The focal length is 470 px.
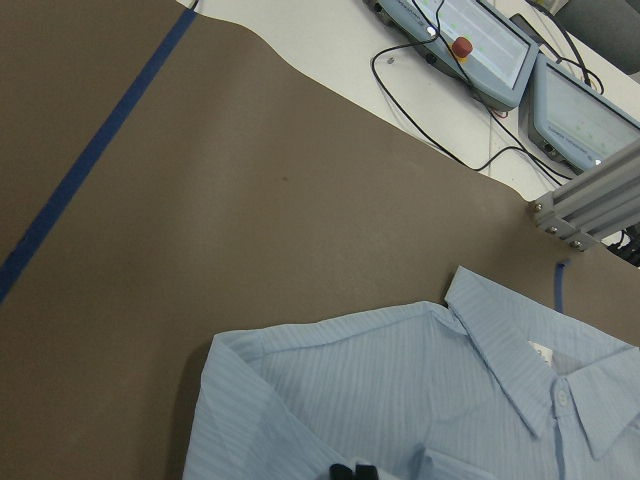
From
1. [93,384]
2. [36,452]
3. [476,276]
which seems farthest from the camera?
[476,276]

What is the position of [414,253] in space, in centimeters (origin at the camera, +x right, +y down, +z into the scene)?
(7.6, 0.9, 37.6)

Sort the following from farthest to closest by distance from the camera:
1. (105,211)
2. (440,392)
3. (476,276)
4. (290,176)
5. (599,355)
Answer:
(599,355)
(476,276)
(290,176)
(440,392)
(105,211)

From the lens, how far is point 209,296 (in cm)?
28.5

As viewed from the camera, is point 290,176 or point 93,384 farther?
point 290,176

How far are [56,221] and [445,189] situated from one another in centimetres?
31.3

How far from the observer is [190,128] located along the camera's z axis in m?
0.332

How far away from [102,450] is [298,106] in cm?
28.4

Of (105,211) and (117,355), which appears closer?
(117,355)

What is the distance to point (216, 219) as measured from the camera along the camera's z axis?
31.0cm

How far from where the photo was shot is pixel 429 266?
37.7cm

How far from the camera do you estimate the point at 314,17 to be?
2.066 ft

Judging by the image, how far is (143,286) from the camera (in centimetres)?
27.0

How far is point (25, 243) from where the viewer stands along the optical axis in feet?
0.826

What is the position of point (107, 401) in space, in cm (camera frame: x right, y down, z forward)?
(-10.8, 8.1, 23.7)

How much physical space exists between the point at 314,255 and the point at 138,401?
0.483ft

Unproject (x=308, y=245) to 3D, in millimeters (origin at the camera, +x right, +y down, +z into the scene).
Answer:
(-9, 2, 334)

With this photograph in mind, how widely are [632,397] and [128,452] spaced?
40.9 cm

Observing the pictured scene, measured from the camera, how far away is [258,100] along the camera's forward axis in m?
0.373

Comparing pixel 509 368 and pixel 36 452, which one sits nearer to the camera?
pixel 36 452

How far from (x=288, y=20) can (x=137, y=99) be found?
349mm

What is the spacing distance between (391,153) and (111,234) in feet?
0.807

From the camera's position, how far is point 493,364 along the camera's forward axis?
35.8 centimetres
